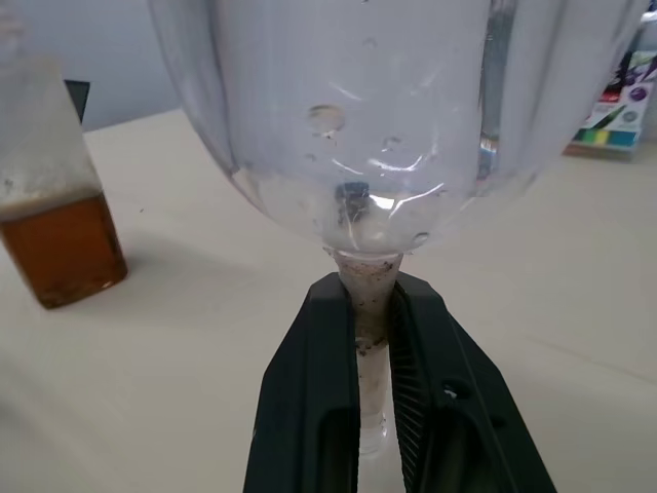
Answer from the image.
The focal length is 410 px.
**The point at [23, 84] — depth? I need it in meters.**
0.216 m.

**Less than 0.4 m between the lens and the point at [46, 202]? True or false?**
True.

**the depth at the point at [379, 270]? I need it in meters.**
0.078 m.

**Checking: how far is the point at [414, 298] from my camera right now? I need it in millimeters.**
79 mm.

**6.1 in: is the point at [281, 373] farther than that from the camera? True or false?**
False.

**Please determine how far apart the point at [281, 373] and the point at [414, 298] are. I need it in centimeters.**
2.9 cm.

